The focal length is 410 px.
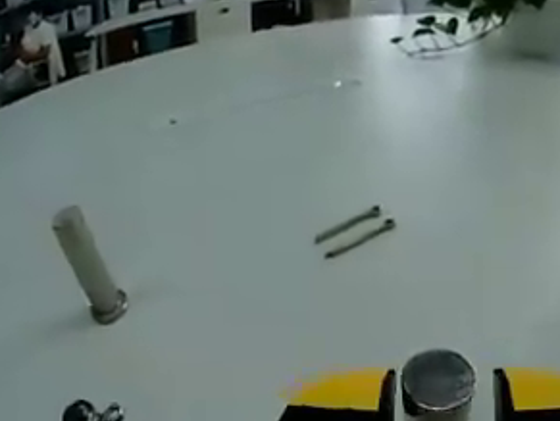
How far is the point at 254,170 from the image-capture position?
35.0 centimetres

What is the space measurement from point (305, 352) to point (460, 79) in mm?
480

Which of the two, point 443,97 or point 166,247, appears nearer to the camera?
point 166,247

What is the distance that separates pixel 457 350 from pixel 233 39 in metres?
0.956

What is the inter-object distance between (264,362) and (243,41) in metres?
0.880

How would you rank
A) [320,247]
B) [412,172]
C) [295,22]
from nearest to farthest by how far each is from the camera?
[320,247]
[412,172]
[295,22]

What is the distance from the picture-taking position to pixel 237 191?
1.064 ft

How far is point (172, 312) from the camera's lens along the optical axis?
8.82 inches

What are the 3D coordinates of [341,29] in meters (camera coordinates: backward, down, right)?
(-0.942, -0.447, 0.129)

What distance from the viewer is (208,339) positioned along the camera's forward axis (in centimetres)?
20.4

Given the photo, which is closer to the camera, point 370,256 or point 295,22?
point 370,256

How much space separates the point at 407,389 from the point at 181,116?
0.467 metres

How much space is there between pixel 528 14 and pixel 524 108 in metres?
0.337

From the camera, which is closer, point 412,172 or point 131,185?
point 412,172

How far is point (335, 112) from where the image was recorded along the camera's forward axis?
1.454 feet

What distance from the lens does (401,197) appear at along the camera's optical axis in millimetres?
282

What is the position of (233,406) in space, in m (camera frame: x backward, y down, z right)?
(-0.169, 0.085, -0.027)

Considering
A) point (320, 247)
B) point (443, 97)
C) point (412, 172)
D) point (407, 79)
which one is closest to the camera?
point (320, 247)

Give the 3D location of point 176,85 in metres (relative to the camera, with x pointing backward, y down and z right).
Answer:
(-0.639, -0.194, -0.182)

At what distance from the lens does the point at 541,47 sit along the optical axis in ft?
2.000

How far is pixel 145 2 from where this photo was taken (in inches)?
169.85

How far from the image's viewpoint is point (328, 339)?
0.191 meters

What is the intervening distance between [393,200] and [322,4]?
137.85 inches
